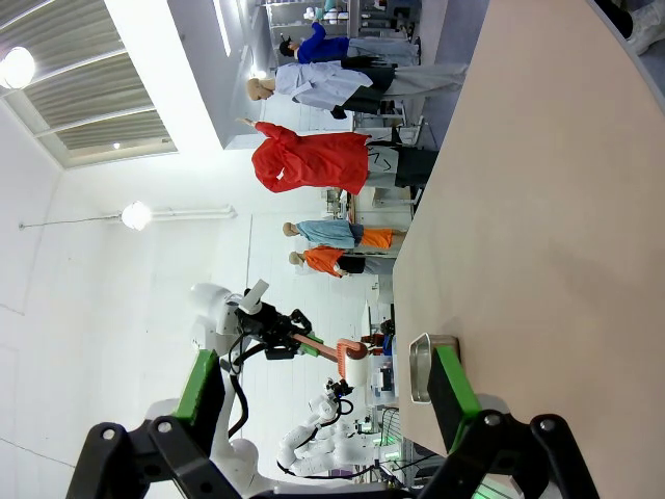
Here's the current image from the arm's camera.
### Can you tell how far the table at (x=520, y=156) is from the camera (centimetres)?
39.8

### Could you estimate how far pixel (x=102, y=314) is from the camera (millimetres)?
4359

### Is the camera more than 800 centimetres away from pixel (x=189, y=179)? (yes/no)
no

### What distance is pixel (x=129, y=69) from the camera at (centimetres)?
339.7

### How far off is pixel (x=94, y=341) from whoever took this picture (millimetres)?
4179

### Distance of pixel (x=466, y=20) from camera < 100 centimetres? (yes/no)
no

